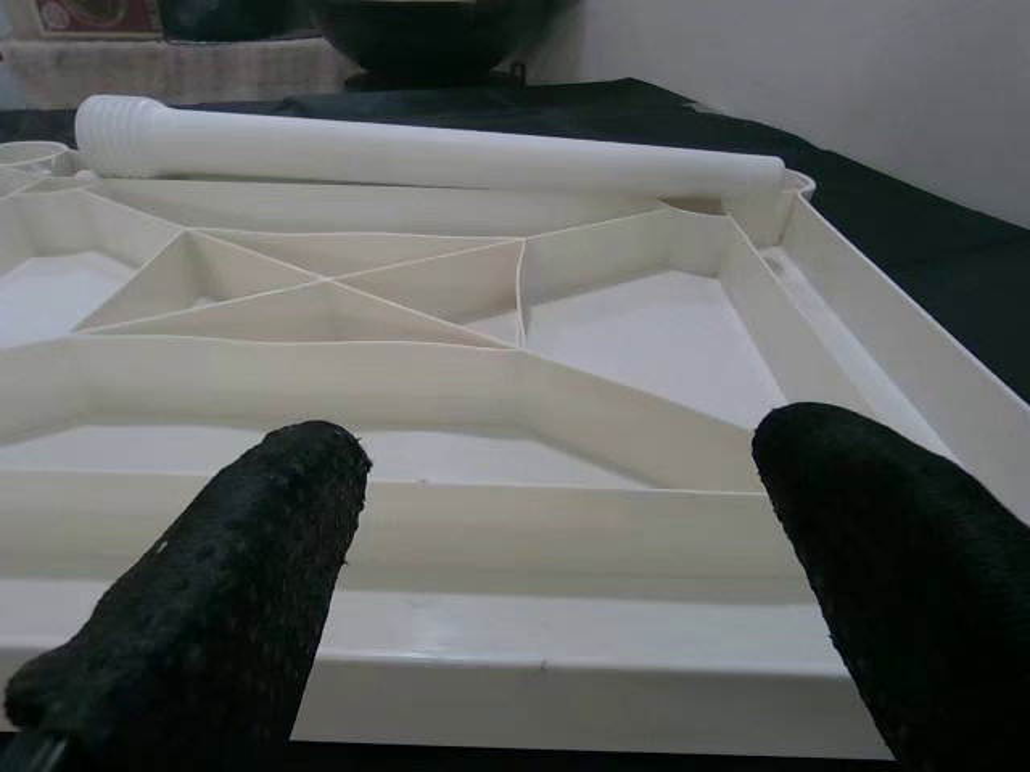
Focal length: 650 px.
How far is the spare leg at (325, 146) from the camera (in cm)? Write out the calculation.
Physical size ≈ 39.5 cm
Opposite edges: (76, 135), (785, 167)
Apparent size = √((785 − 76)² + (167 − 135)²) = 710 px
Distance from the camera = focal length × physical size / apparent size = 650 × 39.5 / 710 = 36.2 cm
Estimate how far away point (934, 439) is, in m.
0.227
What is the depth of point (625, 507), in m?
0.166
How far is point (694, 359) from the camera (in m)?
0.282
